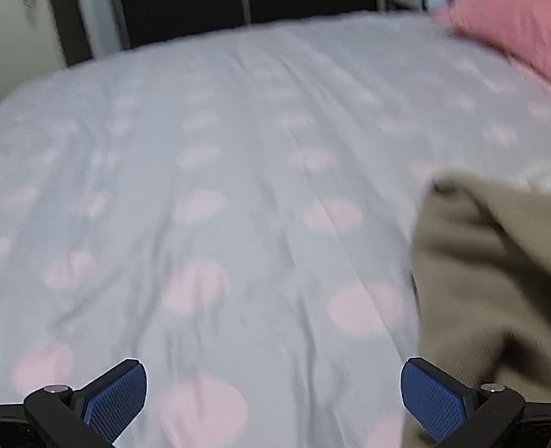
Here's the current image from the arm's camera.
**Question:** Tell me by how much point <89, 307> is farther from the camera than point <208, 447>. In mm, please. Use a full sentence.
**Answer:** From the viewpoint, point <89, 307> is farther than point <208, 447> by approximately 135 millimeters.

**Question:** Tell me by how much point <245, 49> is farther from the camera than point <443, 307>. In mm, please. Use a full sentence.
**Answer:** From the viewpoint, point <245, 49> is farther than point <443, 307> by approximately 872 millimeters.

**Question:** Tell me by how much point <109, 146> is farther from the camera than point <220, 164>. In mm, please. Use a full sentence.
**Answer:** From the viewpoint, point <109, 146> is farther than point <220, 164> by approximately 113 millimeters.

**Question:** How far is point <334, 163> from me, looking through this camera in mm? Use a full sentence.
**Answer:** Point <334, 163> appears at a camera distance of 635 millimeters.

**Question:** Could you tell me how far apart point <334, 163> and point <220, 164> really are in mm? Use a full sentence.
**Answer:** A straight line from point <334, 163> to point <220, 164> would be 170 millimeters long.

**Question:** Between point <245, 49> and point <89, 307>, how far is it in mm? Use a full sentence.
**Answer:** The Euclidean distance from point <89, 307> to point <245, 49> measures 974 millimeters.

